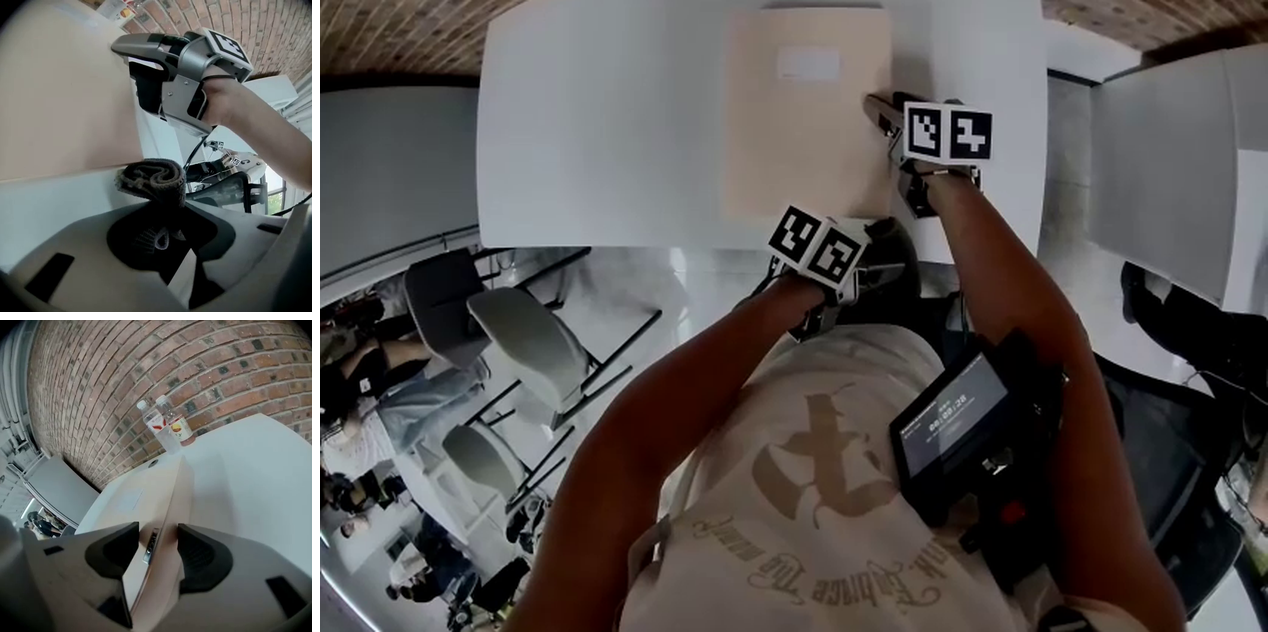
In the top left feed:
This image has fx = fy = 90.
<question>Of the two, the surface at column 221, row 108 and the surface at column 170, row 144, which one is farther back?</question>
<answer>The surface at column 170, row 144.</answer>
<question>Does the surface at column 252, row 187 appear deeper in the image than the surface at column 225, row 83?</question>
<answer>Yes.</answer>
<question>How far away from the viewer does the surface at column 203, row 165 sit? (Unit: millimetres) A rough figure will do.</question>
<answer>About 855 mm.</answer>
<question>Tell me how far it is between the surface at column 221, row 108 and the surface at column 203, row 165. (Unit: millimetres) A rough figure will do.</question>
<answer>About 889 mm.</answer>
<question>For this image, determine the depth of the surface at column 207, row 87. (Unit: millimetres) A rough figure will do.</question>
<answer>About 79 mm.</answer>
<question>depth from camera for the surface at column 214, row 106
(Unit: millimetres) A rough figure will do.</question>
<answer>About 85 mm.</answer>
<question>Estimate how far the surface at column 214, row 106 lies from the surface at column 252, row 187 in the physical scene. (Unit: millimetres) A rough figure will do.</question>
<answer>About 653 mm.</answer>
